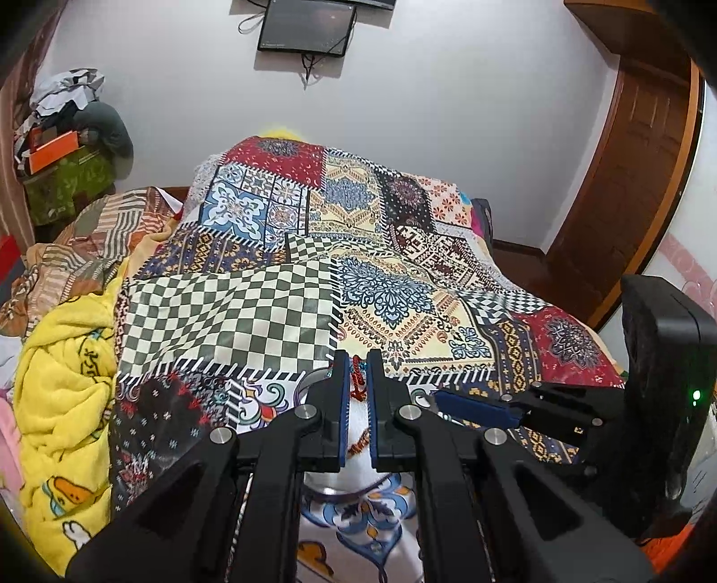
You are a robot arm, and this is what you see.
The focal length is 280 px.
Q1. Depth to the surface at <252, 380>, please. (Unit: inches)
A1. Approximately 8.3 in

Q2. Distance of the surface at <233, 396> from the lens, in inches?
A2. Approximately 7.7 in

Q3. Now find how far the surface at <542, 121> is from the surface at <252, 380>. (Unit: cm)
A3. Approximately 200.7 cm

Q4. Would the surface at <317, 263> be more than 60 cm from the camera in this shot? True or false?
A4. False

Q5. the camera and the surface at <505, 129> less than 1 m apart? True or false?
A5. False

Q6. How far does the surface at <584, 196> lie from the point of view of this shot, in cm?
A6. Approximately 146.4 cm

